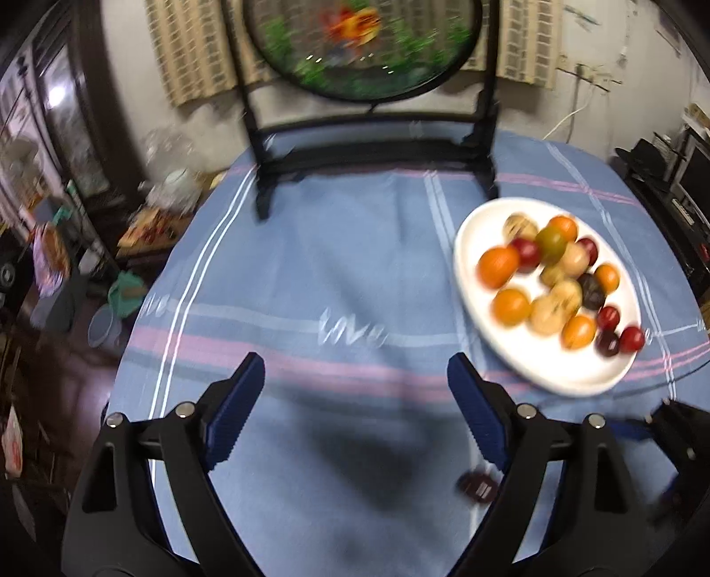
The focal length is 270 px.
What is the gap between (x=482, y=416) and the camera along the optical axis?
76 millimetres

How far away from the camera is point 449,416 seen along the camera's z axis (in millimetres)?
193

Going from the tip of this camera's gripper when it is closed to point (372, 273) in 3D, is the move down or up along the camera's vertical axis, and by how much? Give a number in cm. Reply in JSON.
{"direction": "up", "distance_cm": 4.3}

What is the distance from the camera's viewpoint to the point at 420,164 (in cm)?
41.5

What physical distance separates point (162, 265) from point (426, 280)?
99.6cm

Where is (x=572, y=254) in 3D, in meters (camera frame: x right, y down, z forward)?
(0.245, -0.030, 0.233)

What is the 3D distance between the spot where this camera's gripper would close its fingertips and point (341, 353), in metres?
0.107

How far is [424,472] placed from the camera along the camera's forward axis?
0.168 metres

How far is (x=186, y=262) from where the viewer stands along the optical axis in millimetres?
304

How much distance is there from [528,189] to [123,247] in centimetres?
132.0

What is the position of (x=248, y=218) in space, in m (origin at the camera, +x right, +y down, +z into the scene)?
(-0.151, -0.089, 0.360)

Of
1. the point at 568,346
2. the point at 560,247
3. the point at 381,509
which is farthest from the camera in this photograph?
the point at 560,247

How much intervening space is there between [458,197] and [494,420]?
351 millimetres

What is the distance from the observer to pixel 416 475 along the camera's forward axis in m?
0.167

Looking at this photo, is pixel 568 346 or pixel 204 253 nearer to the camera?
pixel 568 346

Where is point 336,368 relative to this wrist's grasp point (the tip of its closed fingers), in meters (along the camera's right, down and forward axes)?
(-0.015, 0.040, 0.095)

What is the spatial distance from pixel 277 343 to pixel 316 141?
0.396 metres

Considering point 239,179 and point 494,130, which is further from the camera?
point 239,179

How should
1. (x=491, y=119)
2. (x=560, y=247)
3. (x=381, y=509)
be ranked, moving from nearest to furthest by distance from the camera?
(x=381, y=509) < (x=560, y=247) < (x=491, y=119)

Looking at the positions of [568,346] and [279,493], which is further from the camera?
[568,346]

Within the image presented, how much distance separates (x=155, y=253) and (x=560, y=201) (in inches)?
46.13

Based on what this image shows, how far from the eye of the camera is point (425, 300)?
0.856 feet

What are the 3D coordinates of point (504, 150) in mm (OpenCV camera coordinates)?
(287, -250, 422)

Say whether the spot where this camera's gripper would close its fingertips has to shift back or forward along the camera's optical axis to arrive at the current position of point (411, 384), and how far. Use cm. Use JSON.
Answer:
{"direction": "forward", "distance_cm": 8.2}

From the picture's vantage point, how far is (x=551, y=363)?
200mm

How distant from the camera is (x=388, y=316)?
0.254 m

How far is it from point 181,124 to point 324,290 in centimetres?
119.7
